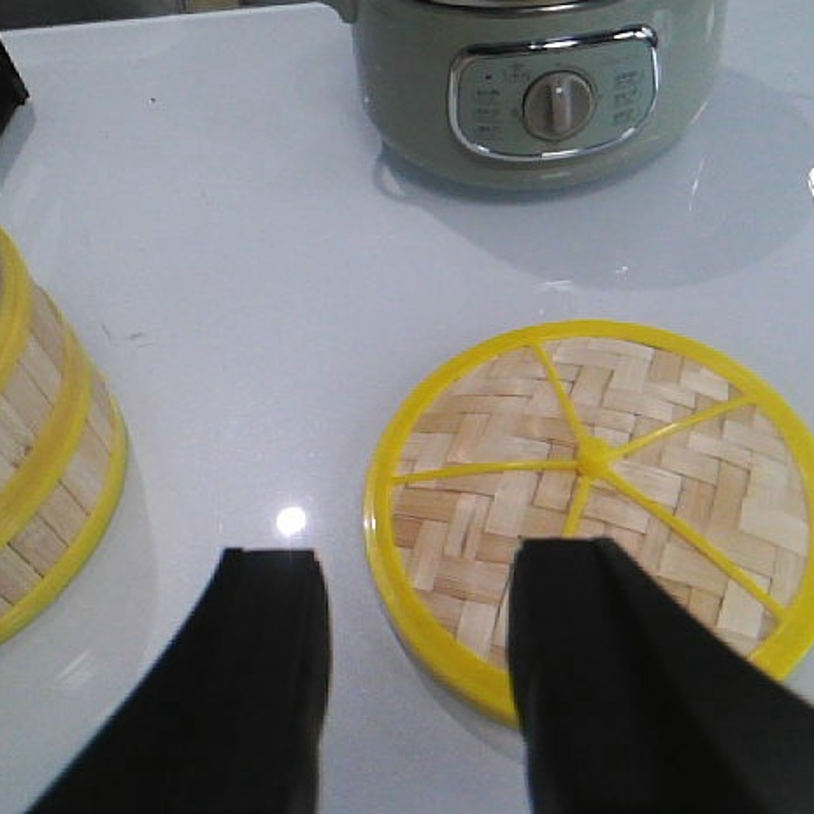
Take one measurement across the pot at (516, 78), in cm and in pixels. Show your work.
Actual size ≈ 22.0 cm
Edge pixels: (360, 80), (711, 80)
Apparent size = 711 − 360 = 351 px
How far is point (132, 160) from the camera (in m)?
0.652
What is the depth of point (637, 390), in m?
0.429
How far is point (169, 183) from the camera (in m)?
0.630
